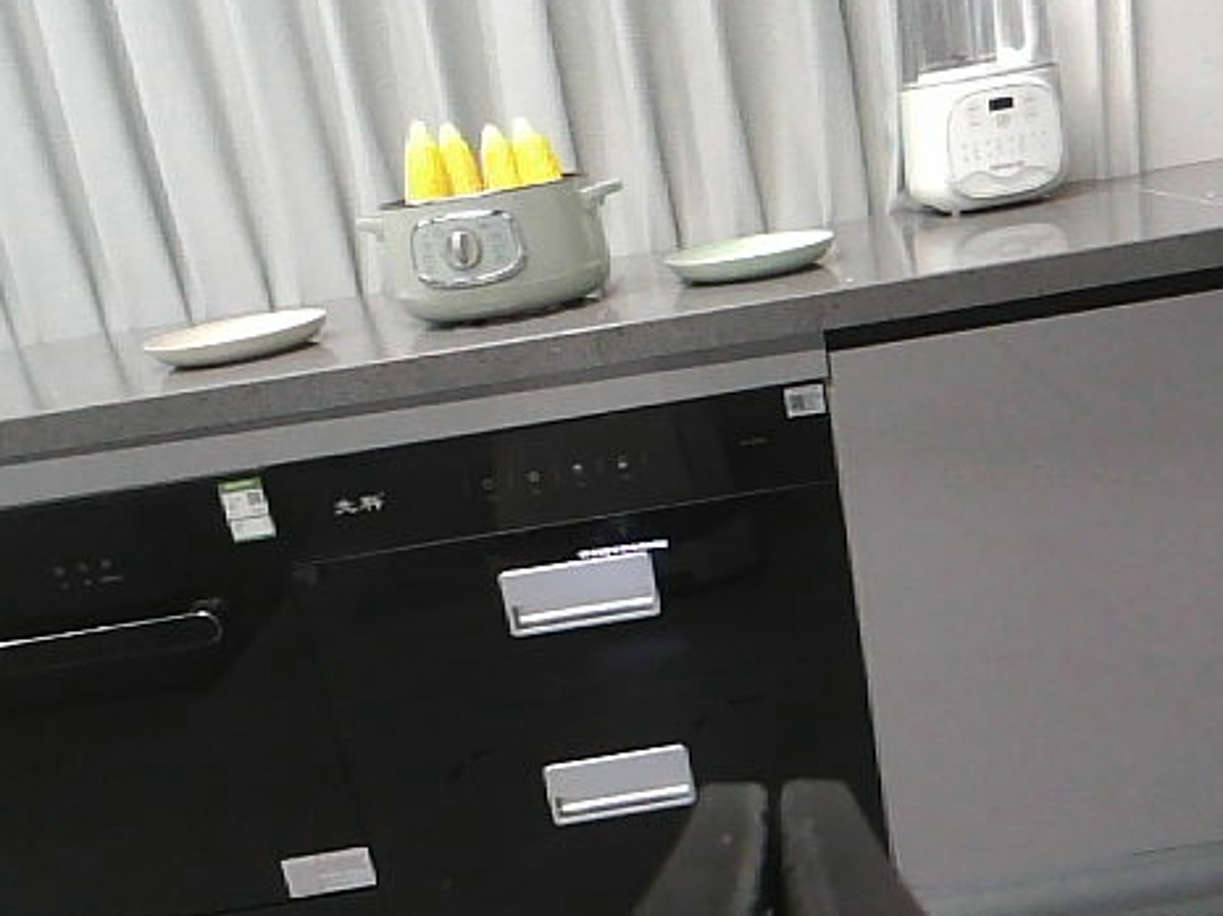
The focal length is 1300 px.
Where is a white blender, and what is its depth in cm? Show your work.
Pixel: (977, 96)
Edges: (904, 90), (1056, 78)
Size in pixels = sqrt((1056 - 904)^2 + (90 - 78)^2) = 152 px
Physical size: about 19.5 cm
Distance from the camera = focal length * physical size / size in pixels = 1300 * 19.5 / 152 = 166.8 cm
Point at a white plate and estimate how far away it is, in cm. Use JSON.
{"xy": [240, 338], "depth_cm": 142.3}
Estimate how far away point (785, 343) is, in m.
1.334
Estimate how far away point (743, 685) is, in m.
1.470
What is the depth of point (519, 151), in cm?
152.9
